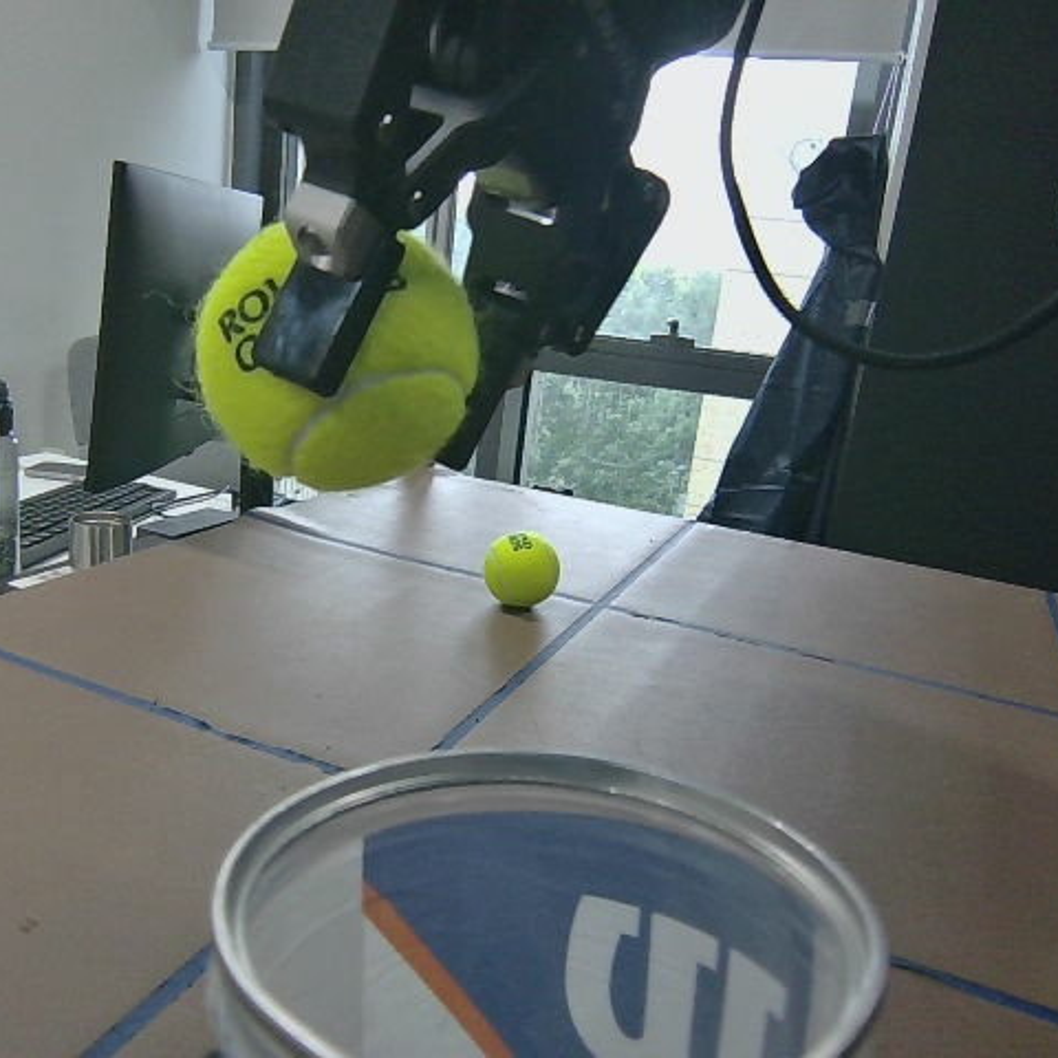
- To pick up the ball at (521, 563), how wide is it across (cm)? Number only.
= 6.5
- Tell me the distance from the viewpoint to the ball at (521, 563). In cm, please. Number only.
= 87.9
